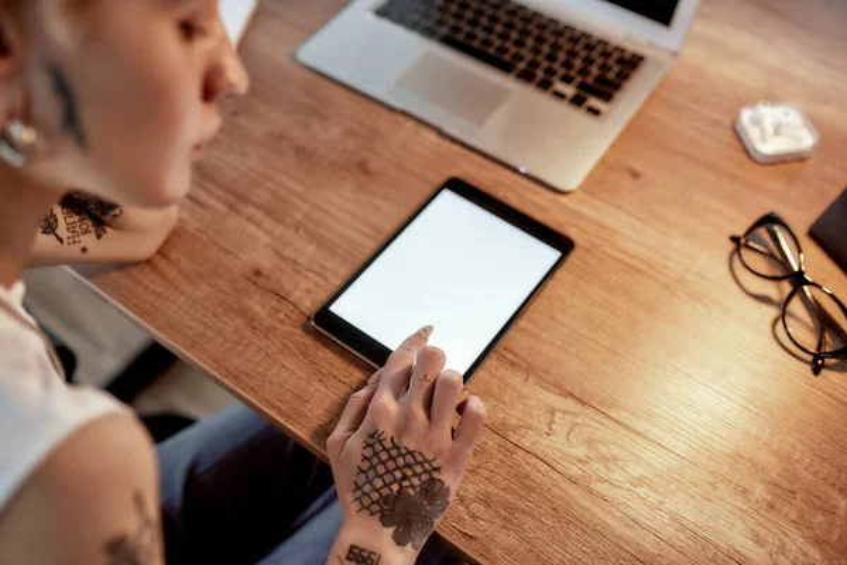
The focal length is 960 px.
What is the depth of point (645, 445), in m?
0.791
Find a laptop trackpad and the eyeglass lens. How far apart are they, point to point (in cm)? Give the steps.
Laptop trackpad: pixel (448, 93), depth ≈ 97.5 cm
Eyeglass lens: pixel (771, 252), depth ≈ 88.5 cm
Gap across the image ≈ 33.9 cm
Depth gap = 97.5 - 88.5 = 9.0 cm
Total distance = sqrt(gap across the image^2 + depth gap^2) = sqrt(33.9^2 + 9.0^2) = 35.1 cm
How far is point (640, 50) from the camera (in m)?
0.996
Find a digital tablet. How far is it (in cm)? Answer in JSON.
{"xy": [445, 280], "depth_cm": 85.0}
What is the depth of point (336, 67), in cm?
98.9
